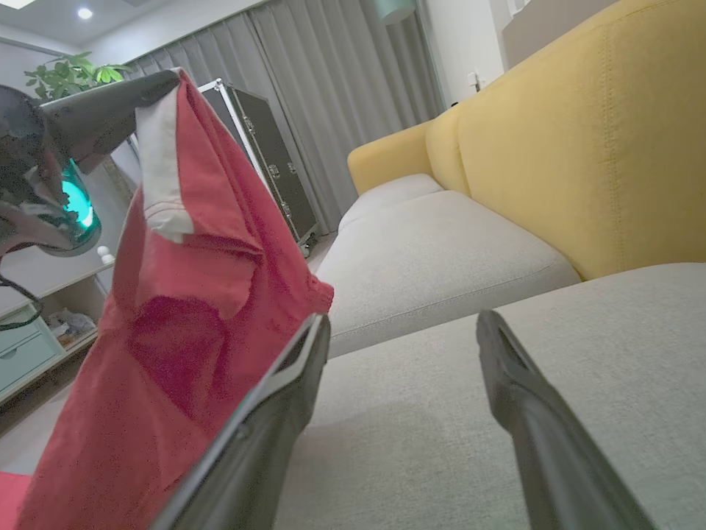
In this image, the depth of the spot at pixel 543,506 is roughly 5.7cm.
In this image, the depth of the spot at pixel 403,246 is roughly 84.4cm.
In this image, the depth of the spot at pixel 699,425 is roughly 18.3cm.
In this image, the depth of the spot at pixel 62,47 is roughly 337.2cm.
